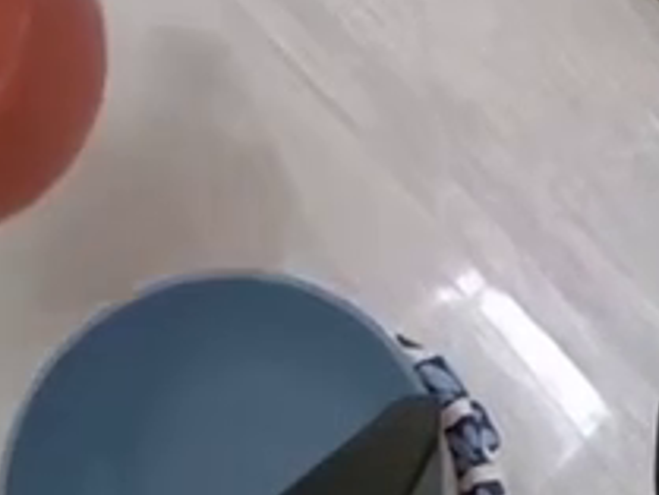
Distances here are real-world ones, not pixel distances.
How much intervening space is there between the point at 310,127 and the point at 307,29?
0.057m

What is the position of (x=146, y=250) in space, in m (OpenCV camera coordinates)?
(-0.088, 0.002, 0.516)

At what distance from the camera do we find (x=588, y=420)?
0.447m

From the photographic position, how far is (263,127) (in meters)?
0.527

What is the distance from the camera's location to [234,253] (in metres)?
0.507

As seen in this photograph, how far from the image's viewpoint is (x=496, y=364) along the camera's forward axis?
0.464m

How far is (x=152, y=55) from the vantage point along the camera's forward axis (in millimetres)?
553

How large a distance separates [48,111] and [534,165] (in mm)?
223

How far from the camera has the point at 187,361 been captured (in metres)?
0.394

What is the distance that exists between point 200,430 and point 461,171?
18.2 cm

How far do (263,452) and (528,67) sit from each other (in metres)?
0.238

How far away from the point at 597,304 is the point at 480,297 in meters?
0.054

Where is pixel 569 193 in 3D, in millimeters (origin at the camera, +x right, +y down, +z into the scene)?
(116, -26, 486)

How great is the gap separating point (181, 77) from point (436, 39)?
5.26 inches

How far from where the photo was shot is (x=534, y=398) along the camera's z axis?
0.455 meters

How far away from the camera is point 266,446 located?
0.405 meters

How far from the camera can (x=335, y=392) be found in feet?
1.257

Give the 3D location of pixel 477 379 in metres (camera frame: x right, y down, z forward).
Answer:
(0.068, 0.061, 0.463)
